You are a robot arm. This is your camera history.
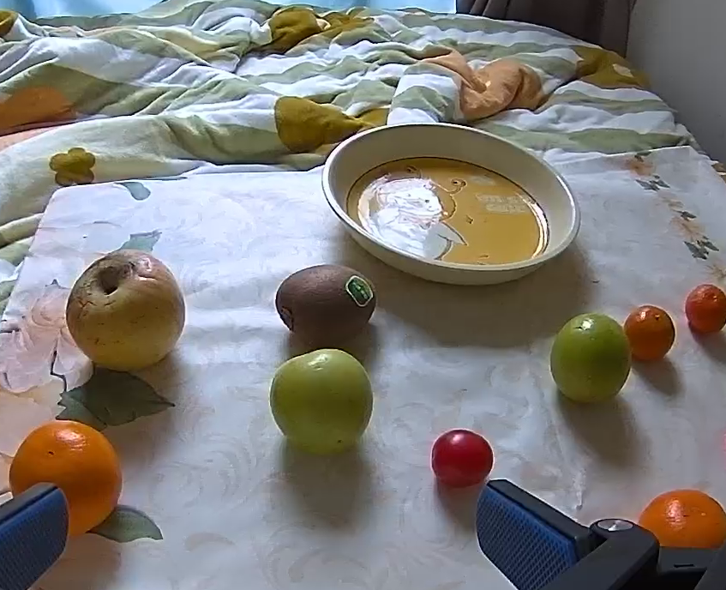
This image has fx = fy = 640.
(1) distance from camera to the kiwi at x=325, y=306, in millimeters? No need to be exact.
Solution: around 376 mm
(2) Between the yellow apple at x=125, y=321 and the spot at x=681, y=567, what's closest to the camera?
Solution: the spot at x=681, y=567
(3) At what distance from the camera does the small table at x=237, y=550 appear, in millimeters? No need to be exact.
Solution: around 294 mm
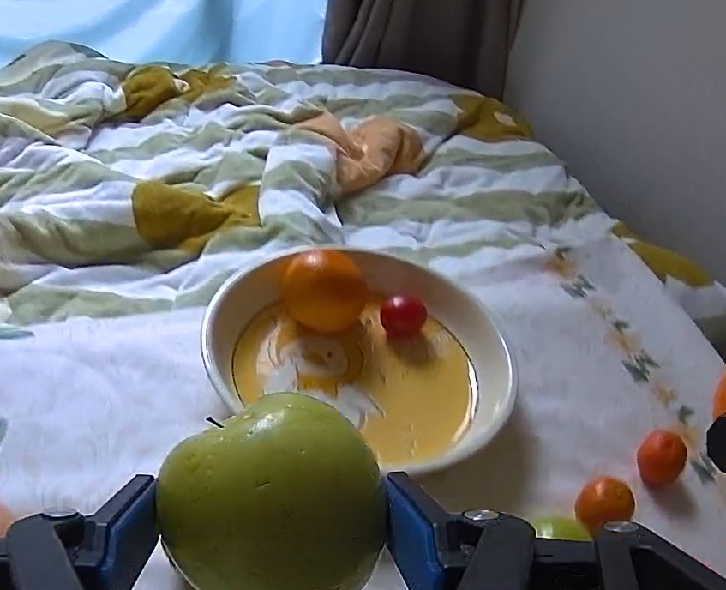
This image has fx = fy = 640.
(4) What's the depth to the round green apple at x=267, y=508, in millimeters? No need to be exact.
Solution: around 115 mm
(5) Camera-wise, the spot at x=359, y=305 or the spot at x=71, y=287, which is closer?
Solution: the spot at x=359, y=305
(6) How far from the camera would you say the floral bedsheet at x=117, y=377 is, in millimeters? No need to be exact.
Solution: around 380 mm
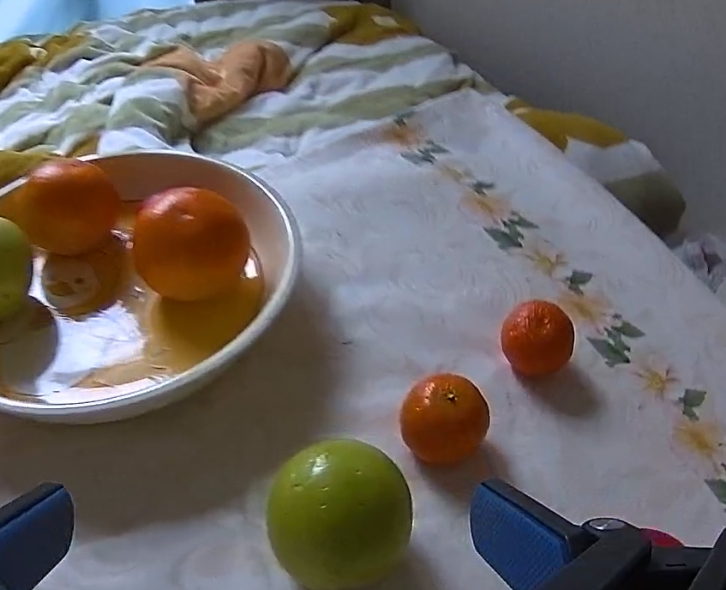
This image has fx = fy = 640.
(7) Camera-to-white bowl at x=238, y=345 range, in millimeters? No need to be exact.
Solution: around 254 mm
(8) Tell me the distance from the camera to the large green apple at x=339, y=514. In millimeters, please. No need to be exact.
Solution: around 195 mm
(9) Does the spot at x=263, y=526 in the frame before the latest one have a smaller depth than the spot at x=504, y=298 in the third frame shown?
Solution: yes
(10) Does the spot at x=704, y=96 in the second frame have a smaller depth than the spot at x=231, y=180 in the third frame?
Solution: no
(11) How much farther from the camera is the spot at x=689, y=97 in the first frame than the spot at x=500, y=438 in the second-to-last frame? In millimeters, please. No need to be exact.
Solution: 862 mm
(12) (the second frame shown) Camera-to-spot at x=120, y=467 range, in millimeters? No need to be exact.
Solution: around 330 mm
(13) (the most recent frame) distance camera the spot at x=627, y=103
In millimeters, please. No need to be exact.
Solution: around 911 mm
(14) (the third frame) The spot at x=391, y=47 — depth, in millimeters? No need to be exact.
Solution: around 1018 mm
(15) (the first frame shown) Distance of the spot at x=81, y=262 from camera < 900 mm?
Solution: yes
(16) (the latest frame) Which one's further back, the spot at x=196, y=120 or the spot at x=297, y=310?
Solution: the spot at x=196, y=120
